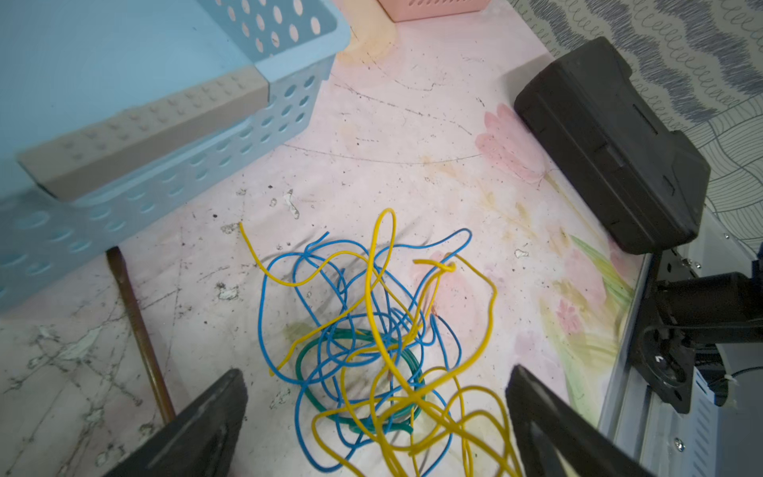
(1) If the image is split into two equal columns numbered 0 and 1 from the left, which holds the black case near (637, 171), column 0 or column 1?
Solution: column 1
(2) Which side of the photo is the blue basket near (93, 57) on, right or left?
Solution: left
